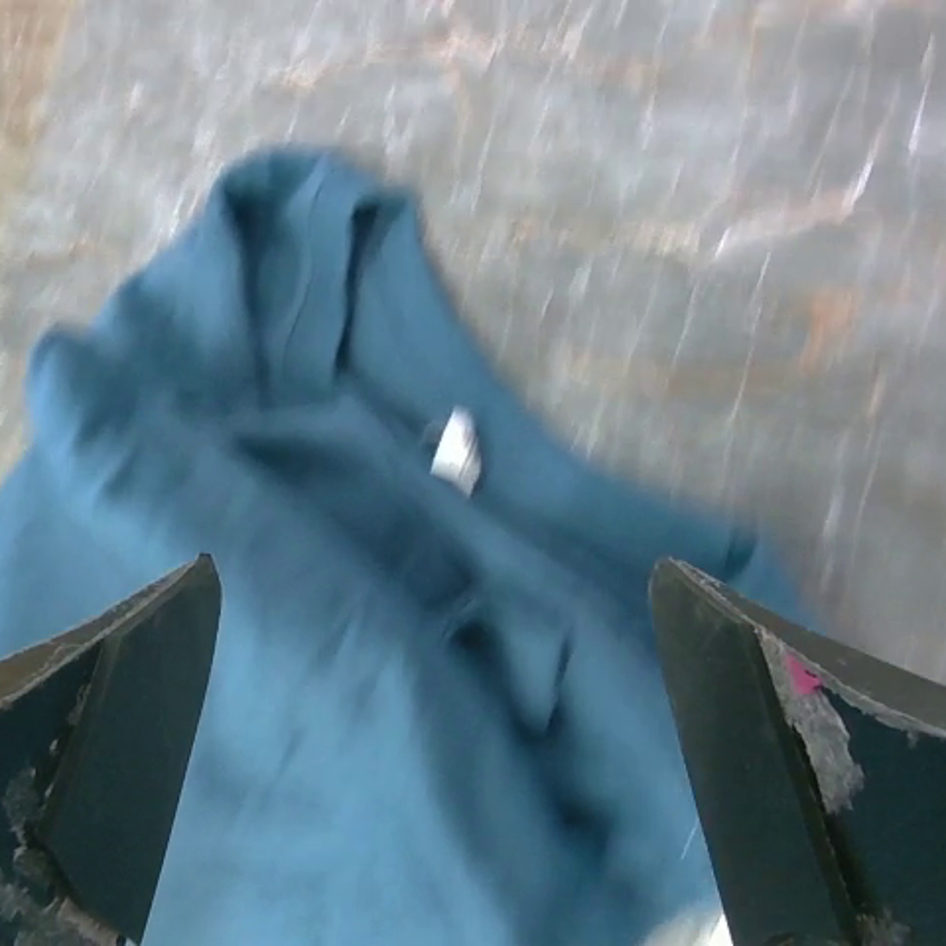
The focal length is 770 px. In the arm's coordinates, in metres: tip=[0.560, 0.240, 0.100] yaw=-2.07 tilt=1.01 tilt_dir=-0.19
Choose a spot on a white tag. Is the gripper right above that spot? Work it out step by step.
White tag: at (458, 464)
Going straight down, the gripper lands at: (535, 567)
Offset right in the image ≈ -0.027 m
Offset up in the image ≈ 0.029 m
Image right, in the arm's axes = (cos(yaw), sin(yaw)) = (cos(-2.07), sin(-2.07)) = (-0.479, -0.878)
Image up, in the arm's axes = (-sin(yaw), cos(yaw)) = (0.878, -0.479)
Move = offset right × image right + offset up × image up = -0.027 × (-0.479, -0.878) + 0.029 × (0.878, -0.479) = (0.038, 0.010) m
Target = tip + move = (0.560, 0.240) + (0.038, 0.010) = (0.598, 0.250) m
Length of the move = √(0.038² + 0.010²) = 0.039 m
Lined up (within 0.02 m)? 0.039 ≥ 0.02, so no
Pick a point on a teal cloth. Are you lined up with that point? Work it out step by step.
Teal cloth: at (436, 759)
Going straight down, the gripper lands at: (535, 567)
Offset right in the image ≈ -0.019 m
Offset up in the image ≈ -0.046 m
Image right, in the arm's axes = (cos(yaw), sin(yaw)) = (cos(-2.07), sin(-2.07)) = (-0.479, -0.878)
Image up, in the arm's axes = (-sin(yaw), cos(yaw)) = (0.878, -0.479)
Move = offset right × image right + offset up × image up = -0.019 × (-0.479, -0.878) + (-0.046) × (0.878, -0.479) = (-0.031, 0.039) m
Target = tip + move = (0.560, 0.240) + (-0.031, 0.039) = (0.529, 0.279) m
Length of the move = √((-0.031)² + 0.039²) = 0.050 m
Lined up (within 0.02 m)? 0.050 ≥ 0.02, so no
